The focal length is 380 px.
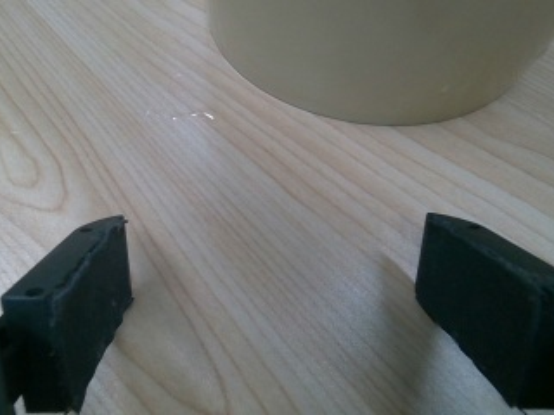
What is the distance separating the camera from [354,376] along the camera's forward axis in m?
0.094

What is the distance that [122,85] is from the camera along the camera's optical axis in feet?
0.447

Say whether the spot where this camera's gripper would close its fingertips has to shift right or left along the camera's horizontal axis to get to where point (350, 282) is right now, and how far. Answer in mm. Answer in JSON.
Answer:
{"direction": "right", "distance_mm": 22}

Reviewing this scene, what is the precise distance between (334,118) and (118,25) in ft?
0.330

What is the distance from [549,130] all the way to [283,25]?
10.0 centimetres

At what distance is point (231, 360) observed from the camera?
0.093 meters

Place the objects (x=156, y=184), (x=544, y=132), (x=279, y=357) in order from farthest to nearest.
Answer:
(x=544, y=132) > (x=156, y=184) > (x=279, y=357)

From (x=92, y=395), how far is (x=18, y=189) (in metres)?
0.068

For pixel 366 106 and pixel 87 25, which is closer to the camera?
pixel 366 106

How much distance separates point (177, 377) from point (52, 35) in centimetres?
14.5

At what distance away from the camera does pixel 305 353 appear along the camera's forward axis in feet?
0.314

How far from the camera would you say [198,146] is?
0.410 ft

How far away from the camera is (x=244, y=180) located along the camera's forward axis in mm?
120

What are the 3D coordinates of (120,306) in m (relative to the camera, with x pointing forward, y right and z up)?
(0.089, -0.039, -0.025)

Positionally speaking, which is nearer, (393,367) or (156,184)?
(393,367)

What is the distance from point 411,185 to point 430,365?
2.10 inches

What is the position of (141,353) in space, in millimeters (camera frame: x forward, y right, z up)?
(92, -34, -37)

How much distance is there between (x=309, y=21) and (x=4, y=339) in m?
0.105

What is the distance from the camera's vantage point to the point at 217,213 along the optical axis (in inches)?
4.45

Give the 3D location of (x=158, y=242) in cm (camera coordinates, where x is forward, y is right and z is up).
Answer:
(10.7, -3.4, -1.0)

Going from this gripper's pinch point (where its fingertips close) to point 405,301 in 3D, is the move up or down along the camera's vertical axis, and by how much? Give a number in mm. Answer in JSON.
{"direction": "down", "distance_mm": 19}

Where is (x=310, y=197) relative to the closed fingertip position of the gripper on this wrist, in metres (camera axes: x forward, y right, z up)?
(0.006, 0.013, 0.009)

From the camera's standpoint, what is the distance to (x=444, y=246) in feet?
0.262

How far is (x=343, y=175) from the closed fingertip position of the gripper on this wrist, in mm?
31

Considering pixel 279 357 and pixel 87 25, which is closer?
pixel 279 357

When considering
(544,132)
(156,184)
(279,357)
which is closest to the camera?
(279,357)

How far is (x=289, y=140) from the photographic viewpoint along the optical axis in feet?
0.423
